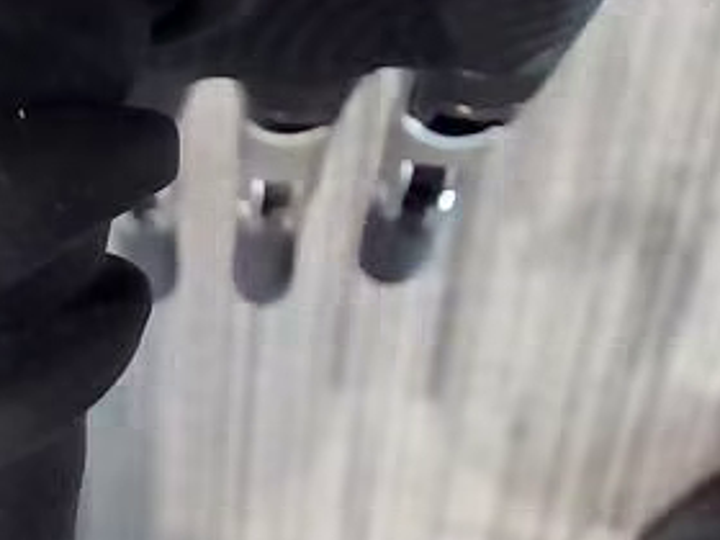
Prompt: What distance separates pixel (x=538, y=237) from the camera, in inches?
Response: 23.1

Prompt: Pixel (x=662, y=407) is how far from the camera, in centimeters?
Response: 60.7

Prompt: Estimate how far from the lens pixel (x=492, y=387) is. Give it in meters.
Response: 0.612

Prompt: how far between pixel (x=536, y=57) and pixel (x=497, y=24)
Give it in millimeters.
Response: 13

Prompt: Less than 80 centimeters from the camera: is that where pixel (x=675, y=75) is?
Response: Yes.

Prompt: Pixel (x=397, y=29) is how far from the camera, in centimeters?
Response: 9.0

